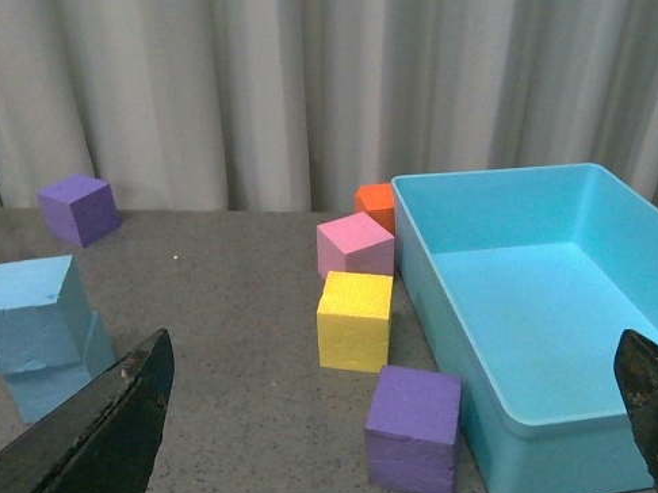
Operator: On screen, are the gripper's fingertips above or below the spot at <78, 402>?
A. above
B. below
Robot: A
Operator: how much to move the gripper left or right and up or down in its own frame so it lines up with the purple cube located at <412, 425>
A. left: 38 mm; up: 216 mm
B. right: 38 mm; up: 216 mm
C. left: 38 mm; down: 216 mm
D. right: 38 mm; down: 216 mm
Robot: D
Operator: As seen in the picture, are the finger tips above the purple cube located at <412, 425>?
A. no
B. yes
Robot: B
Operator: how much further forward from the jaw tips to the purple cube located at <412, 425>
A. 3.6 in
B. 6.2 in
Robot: B
